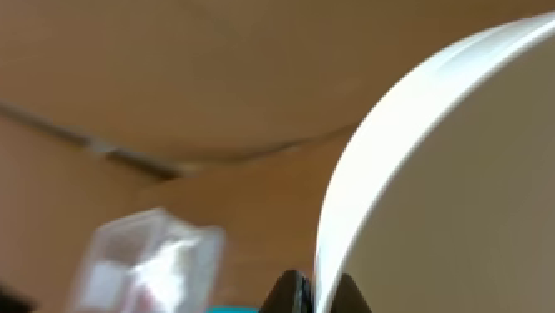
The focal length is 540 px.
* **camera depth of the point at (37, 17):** 23.3 inches
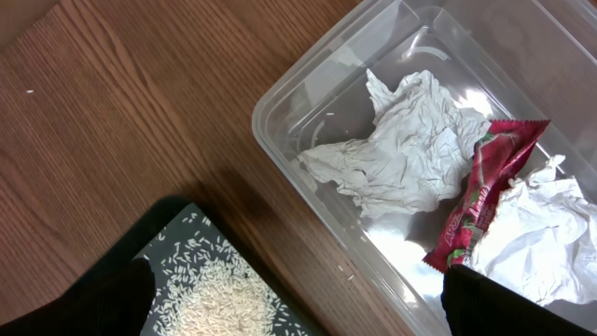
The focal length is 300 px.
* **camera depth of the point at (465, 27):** 10.7 inches
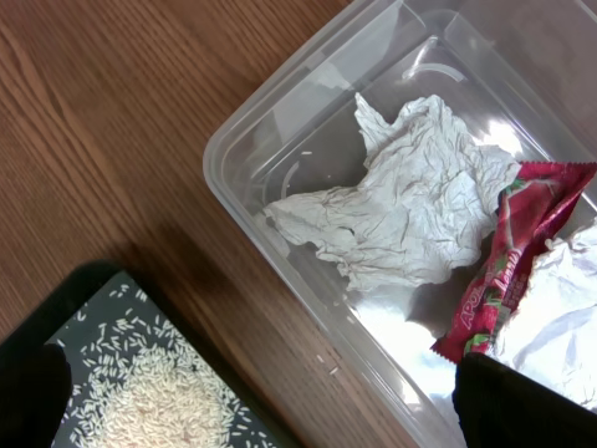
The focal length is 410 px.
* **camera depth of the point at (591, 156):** 10.6 inches
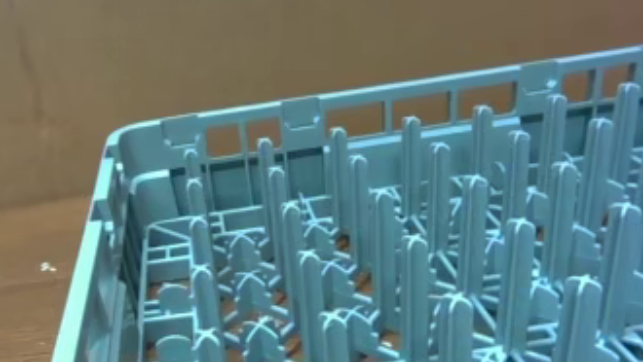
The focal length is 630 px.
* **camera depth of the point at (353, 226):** 19.0 inches
